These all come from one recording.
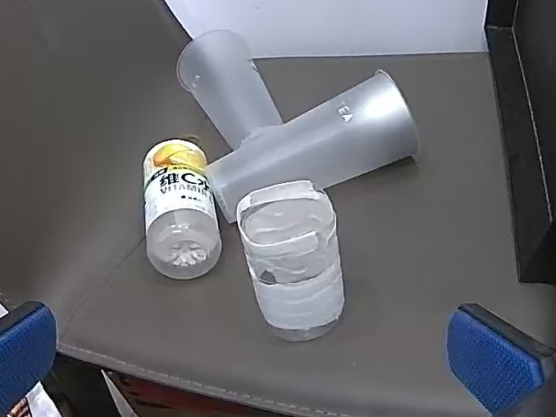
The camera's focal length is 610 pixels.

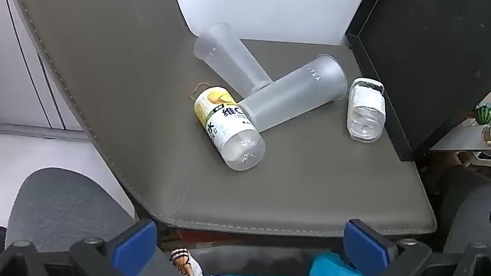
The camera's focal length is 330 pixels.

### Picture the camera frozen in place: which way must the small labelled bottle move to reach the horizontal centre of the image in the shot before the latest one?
Right

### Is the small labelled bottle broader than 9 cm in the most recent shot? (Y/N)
N

